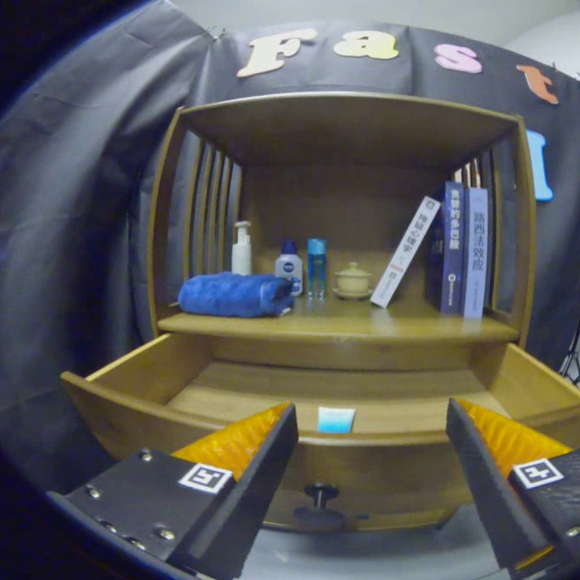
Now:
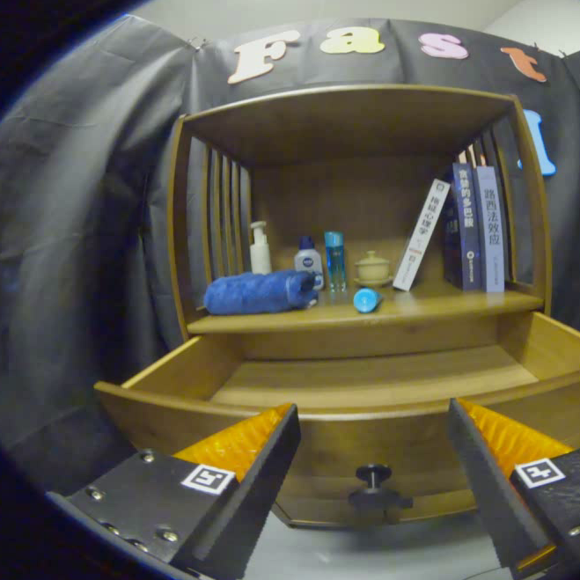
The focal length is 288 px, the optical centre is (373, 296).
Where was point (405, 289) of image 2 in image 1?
[382, 305]
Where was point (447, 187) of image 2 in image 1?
[437, 205]
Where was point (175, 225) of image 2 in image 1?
[157, 219]
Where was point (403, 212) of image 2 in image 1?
[390, 225]
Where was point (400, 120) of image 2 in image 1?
[400, 132]
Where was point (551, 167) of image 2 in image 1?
[548, 193]
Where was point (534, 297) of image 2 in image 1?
[511, 328]
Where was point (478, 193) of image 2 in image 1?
[467, 215]
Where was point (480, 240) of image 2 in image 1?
[463, 264]
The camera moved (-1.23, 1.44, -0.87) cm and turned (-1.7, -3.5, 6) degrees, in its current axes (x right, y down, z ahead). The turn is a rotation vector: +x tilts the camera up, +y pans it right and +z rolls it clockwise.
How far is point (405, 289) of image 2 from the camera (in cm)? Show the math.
Same point in image 1: (382, 305)
Lens distortion: small
Without the rotation = (382, 305) rotated by (1.7, 3.5, -6) degrees = (400, 295)
Shift in y = 295 - 289 = 6 px, too small to triangulate
Depth ≈ 55.7 cm
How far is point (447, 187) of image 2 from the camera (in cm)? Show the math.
Same point in image 1: (437, 205)
Lens distortion: too large to triangulate
Depth ≈ 50.7 cm
